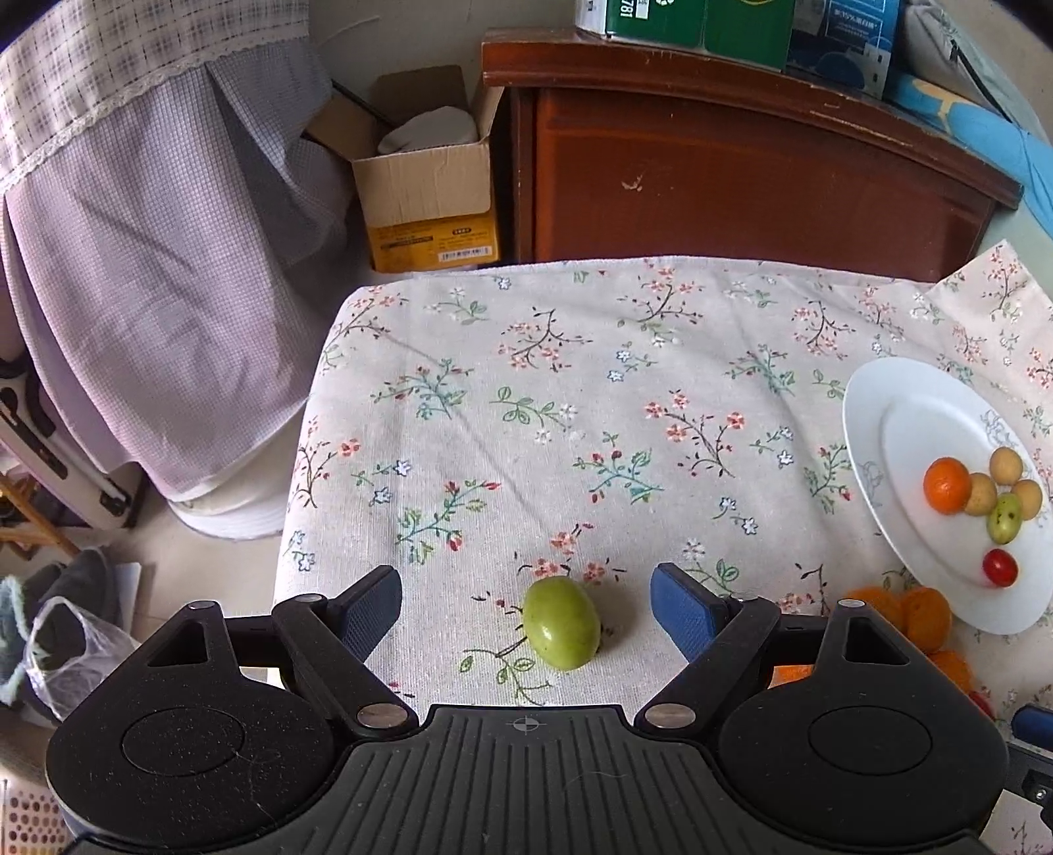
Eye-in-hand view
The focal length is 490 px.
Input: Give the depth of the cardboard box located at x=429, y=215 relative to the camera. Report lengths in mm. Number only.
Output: 413
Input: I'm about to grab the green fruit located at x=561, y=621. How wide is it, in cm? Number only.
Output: 2.7
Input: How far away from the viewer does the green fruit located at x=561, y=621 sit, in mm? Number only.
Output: 167
